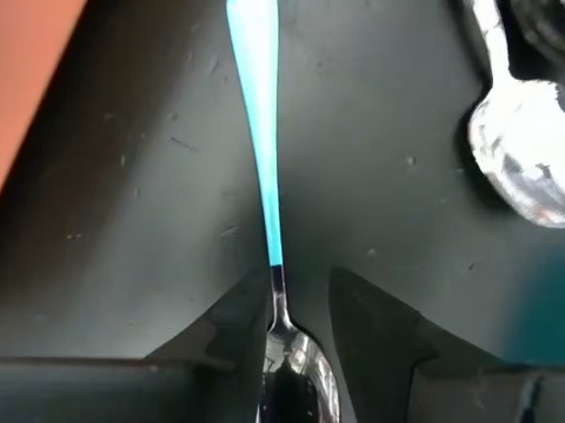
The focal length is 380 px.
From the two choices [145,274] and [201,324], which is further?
[145,274]

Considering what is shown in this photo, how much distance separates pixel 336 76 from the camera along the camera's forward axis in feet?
0.466

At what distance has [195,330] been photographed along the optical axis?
0.216ft

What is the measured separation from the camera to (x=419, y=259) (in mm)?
145

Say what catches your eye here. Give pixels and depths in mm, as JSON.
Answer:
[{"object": "teal-handled spoon", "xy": [265, 176], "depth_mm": 140}]

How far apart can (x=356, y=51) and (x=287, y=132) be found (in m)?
0.039

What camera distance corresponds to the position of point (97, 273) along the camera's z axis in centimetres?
14.0

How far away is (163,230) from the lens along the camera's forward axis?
0.141 meters

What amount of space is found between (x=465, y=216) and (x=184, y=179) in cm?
10.6

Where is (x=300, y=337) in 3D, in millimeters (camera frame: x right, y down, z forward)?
(6, 47, 140)

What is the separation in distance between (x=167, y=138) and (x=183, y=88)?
1.9cm

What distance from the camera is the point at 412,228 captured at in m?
0.145

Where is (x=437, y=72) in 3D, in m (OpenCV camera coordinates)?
(0.057, -0.051, 0.143)

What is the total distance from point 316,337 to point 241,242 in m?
0.046

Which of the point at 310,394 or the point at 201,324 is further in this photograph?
the point at 310,394

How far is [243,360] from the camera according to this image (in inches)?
2.34

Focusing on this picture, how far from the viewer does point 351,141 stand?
143 mm
